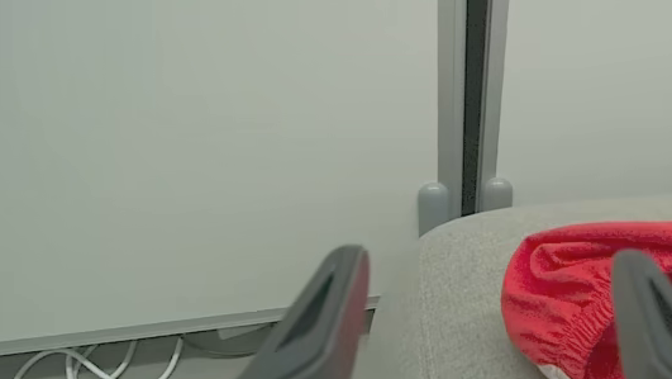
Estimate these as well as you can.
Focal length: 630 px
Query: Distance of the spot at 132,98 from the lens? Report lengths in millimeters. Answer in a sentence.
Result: The z-distance from the camera to the spot at 132,98 is 693 mm.
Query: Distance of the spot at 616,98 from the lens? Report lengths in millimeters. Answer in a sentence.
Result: The z-distance from the camera to the spot at 616,98 is 700 mm.
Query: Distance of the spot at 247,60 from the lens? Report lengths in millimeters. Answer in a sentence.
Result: The z-distance from the camera to the spot at 247,60 is 677 mm.
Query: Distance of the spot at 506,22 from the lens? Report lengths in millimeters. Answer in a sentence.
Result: The z-distance from the camera to the spot at 506,22 is 659 mm.
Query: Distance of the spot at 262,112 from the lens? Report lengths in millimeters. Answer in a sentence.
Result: The z-distance from the camera to the spot at 262,112 is 703 mm.
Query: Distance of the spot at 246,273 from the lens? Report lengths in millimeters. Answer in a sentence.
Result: The z-distance from the camera to the spot at 246,273 is 797 mm.
